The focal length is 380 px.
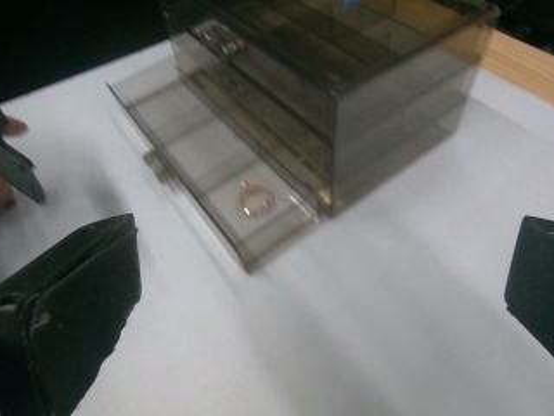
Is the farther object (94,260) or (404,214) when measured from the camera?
(404,214)

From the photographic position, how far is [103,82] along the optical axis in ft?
1.30

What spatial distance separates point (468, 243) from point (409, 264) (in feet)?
0.14

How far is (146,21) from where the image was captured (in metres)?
0.46

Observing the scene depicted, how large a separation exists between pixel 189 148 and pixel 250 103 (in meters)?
0.08

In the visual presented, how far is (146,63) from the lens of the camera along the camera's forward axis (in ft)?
1.35

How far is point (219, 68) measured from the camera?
0.29 m

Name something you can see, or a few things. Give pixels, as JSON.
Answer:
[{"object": "small pinkish-gold chain", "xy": [257, 200]}]

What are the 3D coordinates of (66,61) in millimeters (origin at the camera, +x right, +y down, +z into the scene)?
(-249, -174, 448)

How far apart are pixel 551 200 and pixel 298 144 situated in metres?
0.18

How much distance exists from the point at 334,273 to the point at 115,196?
18.2cm

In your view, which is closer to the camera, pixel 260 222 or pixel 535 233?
pixel 535 233

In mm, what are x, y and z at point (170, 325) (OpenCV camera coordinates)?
(-65, 72, 231)

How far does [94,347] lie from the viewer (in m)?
0.07

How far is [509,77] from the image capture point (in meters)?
0.37

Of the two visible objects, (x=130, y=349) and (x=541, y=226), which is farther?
(x=130, y=349)

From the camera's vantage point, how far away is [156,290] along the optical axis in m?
0.25

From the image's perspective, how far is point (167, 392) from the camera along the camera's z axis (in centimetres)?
20.8
